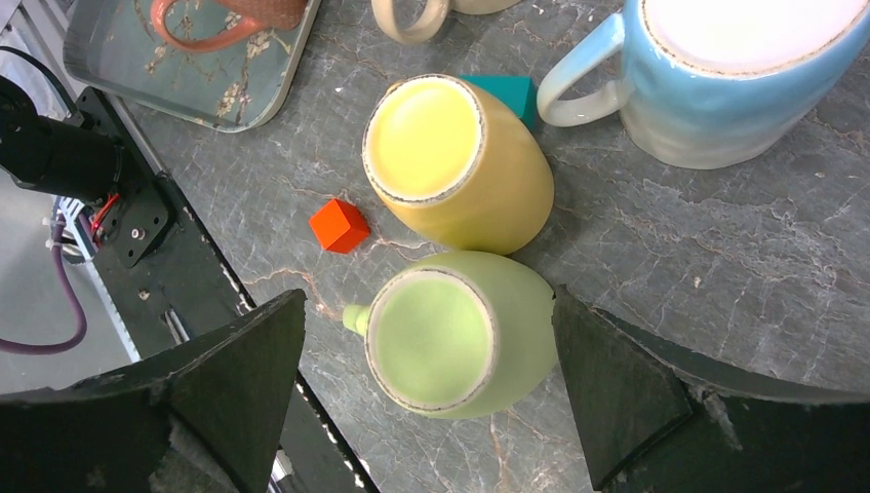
[INFO] L/R offset from the gripper to the cream mug at (424, 28) (metres; use signs: + is left): 0.004
[INFO] L/R offset from the gripper to the yellow mug at (455, 161) (metres; positive means left): -0.010
[INFO] L/R offset from the gripper to the pale green mug at (455, 326) (metres; positive means left): -0.010
[INFO] L/R offset from the gripper to the teal block at (512, 87) (metres; positive means left): -0.047
[INFO] forward reach from the gripper tips to the yellow mug at (455, 161) (metres): 0.057
